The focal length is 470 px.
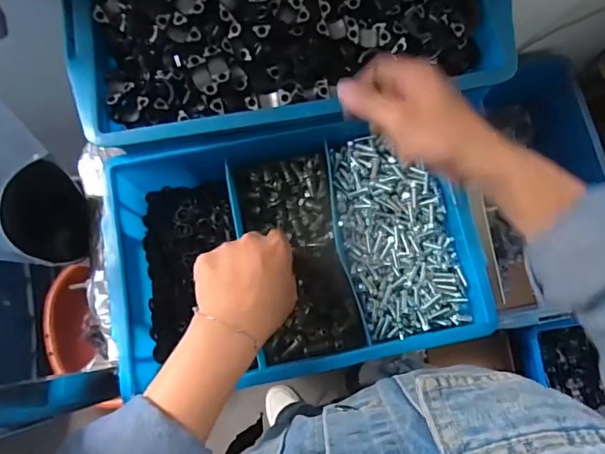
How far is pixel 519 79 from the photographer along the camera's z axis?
1.23 metres

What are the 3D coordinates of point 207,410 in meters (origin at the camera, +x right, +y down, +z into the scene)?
(-0.066, 0.128, 0.329)

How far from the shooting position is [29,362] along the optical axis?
1267 millimetres

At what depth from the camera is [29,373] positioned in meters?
1.25

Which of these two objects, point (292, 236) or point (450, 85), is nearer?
point (450, 85)

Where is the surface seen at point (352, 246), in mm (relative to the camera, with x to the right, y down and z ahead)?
(52, 20, 478)

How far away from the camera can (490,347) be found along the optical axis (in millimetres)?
1092

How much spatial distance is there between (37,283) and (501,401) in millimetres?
1436

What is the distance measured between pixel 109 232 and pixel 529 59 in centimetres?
114.8

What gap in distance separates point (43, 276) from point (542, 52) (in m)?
1.50

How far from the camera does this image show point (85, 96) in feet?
1.54

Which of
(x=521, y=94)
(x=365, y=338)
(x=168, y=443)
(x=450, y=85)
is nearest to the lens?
(x=168, y=443)

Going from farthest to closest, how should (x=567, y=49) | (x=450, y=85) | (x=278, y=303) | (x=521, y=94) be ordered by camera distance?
(x=521, y=94) > (x=567, y=49) > (x=278, y=303) > (x=450, y=85)

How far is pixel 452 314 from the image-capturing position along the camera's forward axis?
1.428 ft

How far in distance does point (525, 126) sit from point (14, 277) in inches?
57.78

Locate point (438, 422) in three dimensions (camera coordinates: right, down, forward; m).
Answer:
(0.065, 0.093, 0.219)

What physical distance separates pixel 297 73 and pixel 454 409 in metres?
0.35

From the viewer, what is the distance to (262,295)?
372 millimetres

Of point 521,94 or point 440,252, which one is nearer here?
point 440,252

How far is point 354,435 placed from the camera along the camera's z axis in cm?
26.3

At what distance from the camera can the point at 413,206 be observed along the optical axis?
18.50 inches

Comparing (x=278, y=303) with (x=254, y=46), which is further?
(x=254, y=46)

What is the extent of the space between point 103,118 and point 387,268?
1.052 ft
